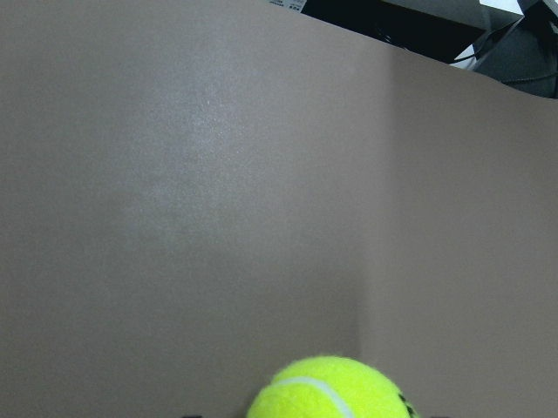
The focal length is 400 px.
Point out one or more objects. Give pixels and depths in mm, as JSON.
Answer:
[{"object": "tennis ball", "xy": [328, 390], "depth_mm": 141}]

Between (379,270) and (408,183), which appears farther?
(408,183)

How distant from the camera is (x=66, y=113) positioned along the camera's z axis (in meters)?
0.189

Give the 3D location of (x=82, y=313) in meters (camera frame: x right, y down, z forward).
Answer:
(-0.081, 0.044, 0.165)

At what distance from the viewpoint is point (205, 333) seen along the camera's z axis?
0.588 feet

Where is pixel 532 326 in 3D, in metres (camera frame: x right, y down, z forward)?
(0.154, 0.072, 0.244)

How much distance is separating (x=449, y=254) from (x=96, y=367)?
195 mm

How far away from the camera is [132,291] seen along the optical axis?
174mm

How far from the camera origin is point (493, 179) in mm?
271

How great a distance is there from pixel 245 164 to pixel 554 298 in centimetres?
21.5

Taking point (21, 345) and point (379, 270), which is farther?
point (379, 270)

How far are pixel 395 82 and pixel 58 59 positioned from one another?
19.9 cm

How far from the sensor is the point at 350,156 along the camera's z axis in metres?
0.237

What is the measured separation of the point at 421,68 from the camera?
282 millimetres

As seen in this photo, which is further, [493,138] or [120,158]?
[493,138]

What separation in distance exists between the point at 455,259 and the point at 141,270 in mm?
177

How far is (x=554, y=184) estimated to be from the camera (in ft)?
0.954

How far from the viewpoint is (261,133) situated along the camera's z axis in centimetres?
22.1
